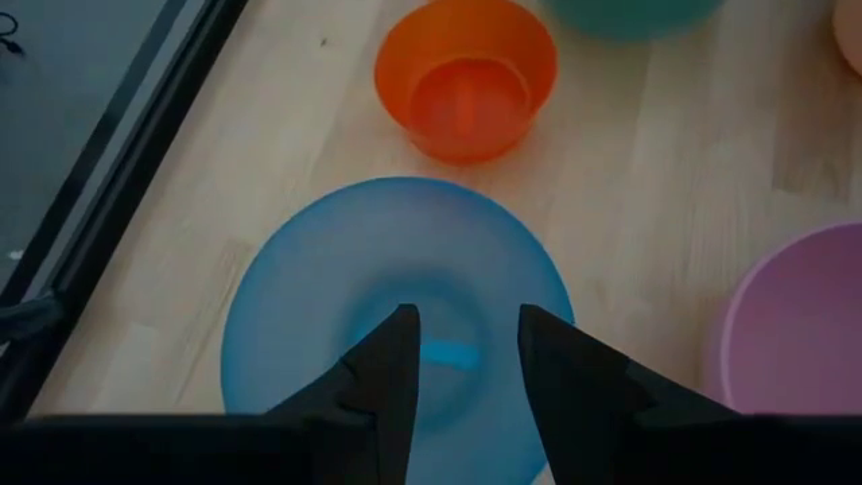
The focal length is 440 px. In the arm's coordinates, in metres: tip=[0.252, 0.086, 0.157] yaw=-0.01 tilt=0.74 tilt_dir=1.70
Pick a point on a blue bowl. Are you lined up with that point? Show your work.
Blue bowl: pixel (327, 275)
Where the gripper would land if lowered straight down: (486, 377)
Offset right in the image ≈ -0.077 m
Offset up in the image ≈ 0.046 m
Image right, in the arm's axes = (cos(yaw), sin(yaw)) = (cos(-0.01), sin(-0.01)) = (1.000, -0.010)
Image up, in the arm's axes = (-sin(yaw), cos(yaw)) = (0.010, 1.000)
Move = offset right * image right + offset up * image up = -0.077 * (1.000, -0.010) + 0.046 * (0.010, 1.000) = (-0.077, 0.047) m
Goal = tip + move = (0.252, 0.086) + (-0.077, 0.047) = (0.175, 0.133) m
Length of the move = sqrt((-0.077)^2 + 0.047^2) = 0.090 m
Lined up (within 0.02 m)? 0.090 >= 0.02, so no
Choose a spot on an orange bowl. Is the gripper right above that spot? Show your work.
Orange bowl: pixel (465, 69)
Where the gripper would land if lowered straight down: (486, 377)
Offset right in the image ≈ -0.005 m
Offset up in the image ≈ 0.223 m
Image right, in the arm's axes = (cos(yaw), sin(yaw)) = (cos(-0.01), sin(-0.01)) = (1.000, -0.010)
Image up, in the arm's axes = (-sin(yaw), cos(yaw)) = (0.010, 1.000)
Move = offset right * image right + offset up * image up = -0.005 * (1.000, -0.010) + 0.223 * (0.010, 1.000) = (-0.003, 0.223) m
Goal = tip + move = (0.252, 0.086) + (-0.003, 0.223) = (0.249, 0.309) m
Length of the move = sqrt((-0.003)^2 + 0.223^2) = 0.223 m
Lined up (within 0.02 m)? 0.223 >= 0.02, so no
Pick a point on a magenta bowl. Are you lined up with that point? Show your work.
Magenta bowl: pixel (783, 365)
Where the gripper would land if lowered straight down: (486, 377)
Offset right in the image ≈ 0.163 m
Offset up in the image ≈ 0.004 m
Image right, in the arm's axes = (cos(yaw), sin(yaw)) = (cos(-0.01), sin(-0.01)) = (1.000, -0.010)
Image up, in the arm's axes = (-sin(yaw), cos(yaw)) = (0.010, 1.000)
Move = offset right * image right + offset up * image up = 0.163 * (1.000, -0.010) + 0.004 * (0.010, 1.000) = (0.163, 0.002) m
Goal = tip + move = (0.252, 0.086) + (0.163, 0.002) = (0.415, 0.088) m
Length of the move = sqrt(0.163^2 + 0.002^2) = 0.163 m
Lined up (within 0.02 m)? 0.163 >= 0.02, so no
